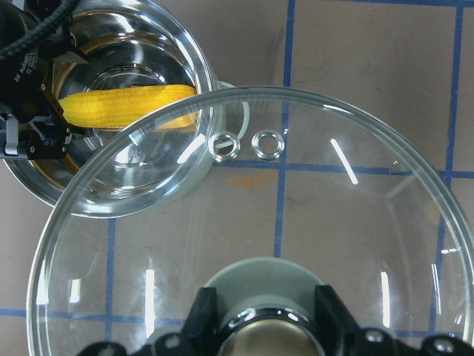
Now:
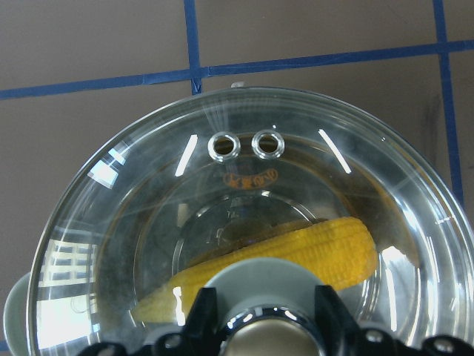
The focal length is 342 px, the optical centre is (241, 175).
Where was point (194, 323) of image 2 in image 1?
on the gripper
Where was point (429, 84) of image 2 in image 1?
[277, 20]
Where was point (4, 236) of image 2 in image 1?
out of view
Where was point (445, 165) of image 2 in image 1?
[279, 77]
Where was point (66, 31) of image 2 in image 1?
out of view
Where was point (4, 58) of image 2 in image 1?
out of view
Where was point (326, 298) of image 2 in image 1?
on the gripper
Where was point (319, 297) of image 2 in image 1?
on the gripper
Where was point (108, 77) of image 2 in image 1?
out of view
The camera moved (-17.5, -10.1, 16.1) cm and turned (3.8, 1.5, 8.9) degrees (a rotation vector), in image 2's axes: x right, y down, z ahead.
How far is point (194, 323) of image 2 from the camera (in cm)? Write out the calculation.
In image 1: it moves with the camera, so can't triangulate
Depth ≈ 12.0 cm
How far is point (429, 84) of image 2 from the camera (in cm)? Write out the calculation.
In image 1: (277, 20)
Lens distortion: small
Without the rotation = (277, 20) rotated by (-3.8, -1.5, -8.9) degrees = (245, 44)
Parallax in x = 245 - 429 = -184 px
Pixels from centre = 245 - 241 = 4 px
Depth = (focal length * move right - pixels from centre * move ahead) / parallax = (342 * (-17.5) - 4 * 16.1) / (-184) = (-5985 - 64.4) / (-184) = -6049.4 / (-184) = 32.9 cm
